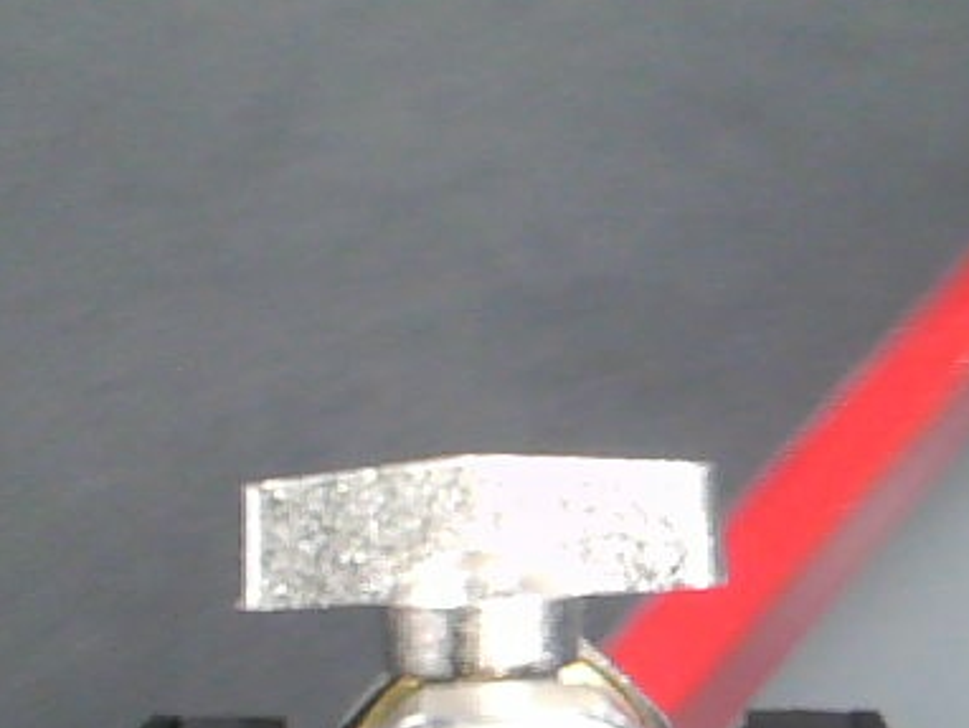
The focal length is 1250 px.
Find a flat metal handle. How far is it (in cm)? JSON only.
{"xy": [475, 533], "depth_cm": 10.7}
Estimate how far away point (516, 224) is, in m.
0.543
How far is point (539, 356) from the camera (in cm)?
48.1
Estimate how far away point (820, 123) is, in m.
0.609
